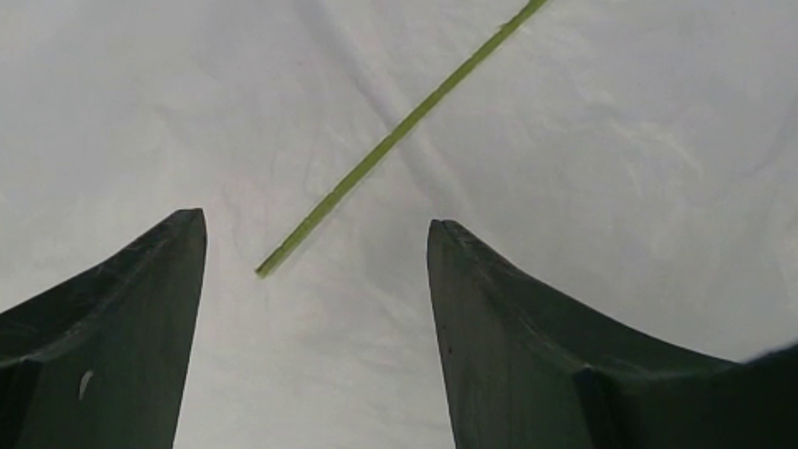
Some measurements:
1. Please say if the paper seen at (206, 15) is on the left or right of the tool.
Left
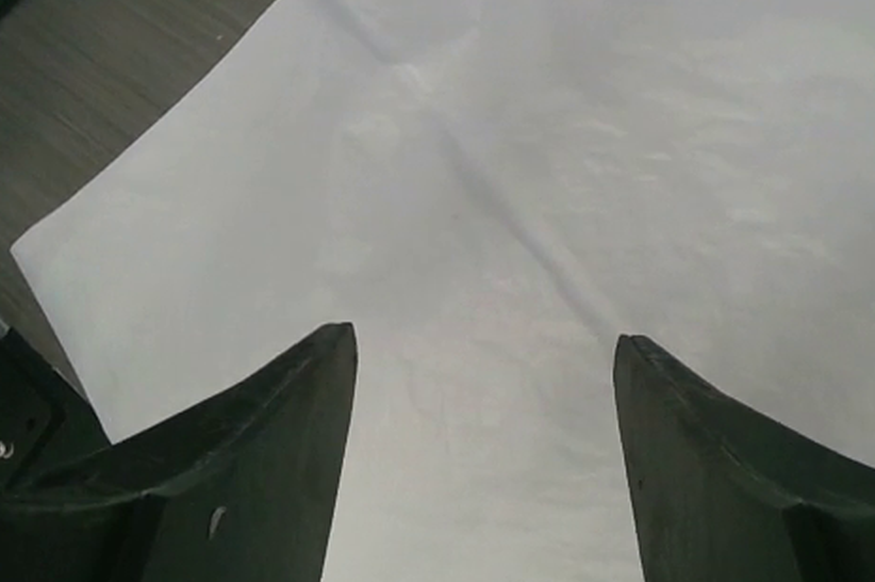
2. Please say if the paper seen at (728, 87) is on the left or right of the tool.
Right
